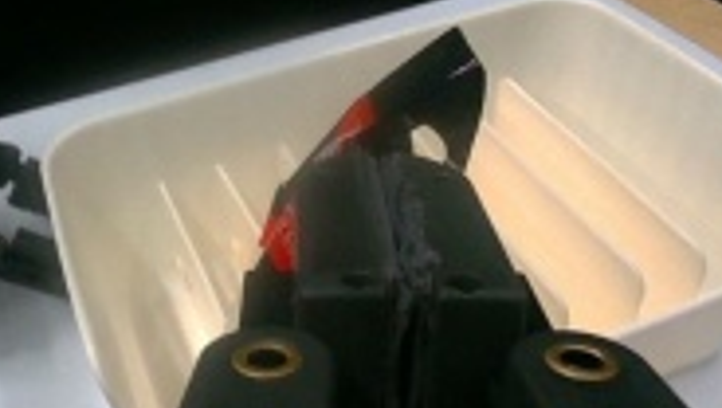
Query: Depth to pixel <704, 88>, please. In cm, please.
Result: 31.9 centimeters or so.
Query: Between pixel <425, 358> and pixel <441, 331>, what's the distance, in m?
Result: That's roughly 0.004 meters.
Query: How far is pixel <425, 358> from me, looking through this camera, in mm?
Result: Roughly 82 millimeters.
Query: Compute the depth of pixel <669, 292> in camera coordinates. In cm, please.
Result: Pixel <669, 292> sits about 29.8 centimeters away.
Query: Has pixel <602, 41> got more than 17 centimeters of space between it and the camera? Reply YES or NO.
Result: YES
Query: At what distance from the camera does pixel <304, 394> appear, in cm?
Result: 6.8 centimeters.
